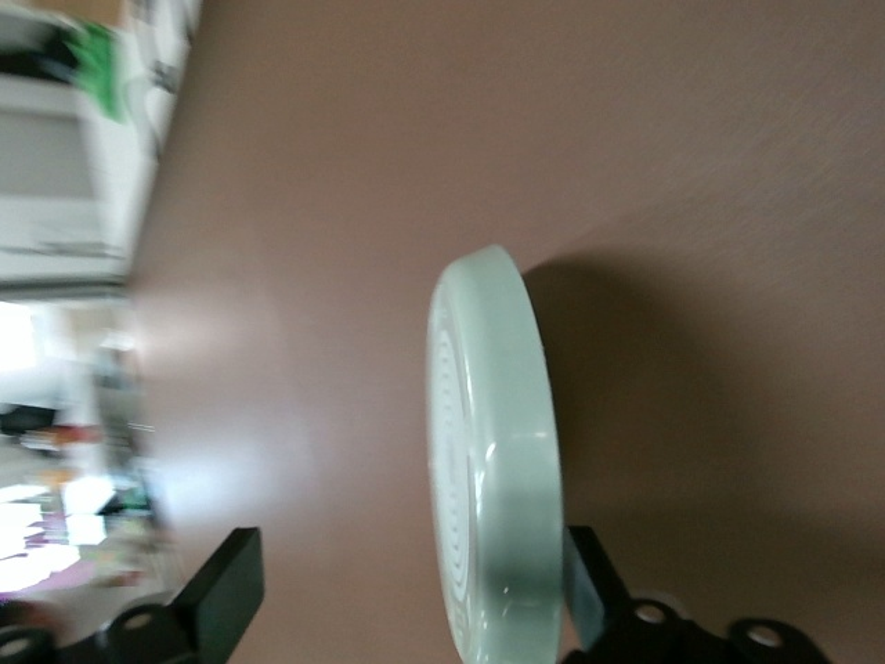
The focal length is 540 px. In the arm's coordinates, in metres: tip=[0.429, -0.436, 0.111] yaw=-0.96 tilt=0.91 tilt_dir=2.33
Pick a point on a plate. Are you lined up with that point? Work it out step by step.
Plate: pixel (492, 458)
Going straight down, the gripper lands at: (629, 442)
Gap right in the picture ≈ 0.022 m (measured parallel to the ground, though from here the point appears left of the landing spot)
Gap up in the picture ≈ 0.031 m (measured parallel to the ground, though from here the point appears below the landing spot)
Picture right, in the arm's axes = (cos(yaw), sin(yaw)) = (cos(-0.96), sin(-0.96)) = (0.574, -0.819)
Picture up, in the arm's axes = (-sin(yaw), cos(yaw)) = (0.819, 0.574)
Move = gap right · picture right + gap up · picture up = 0.022 · (0.574, -0.819) + 0.031 · (0.819, 0.574) = (0.038, 0.000) m
Goal = tip + move = (0.429, -0.436) + (0.038, 0.000) = (0.467, -0.436) m
Length of the move = √(0.038² + 0.000²) = 0.038 m
Lined up (within 0.02 m)? 0.038 ≥ 0.02, so no
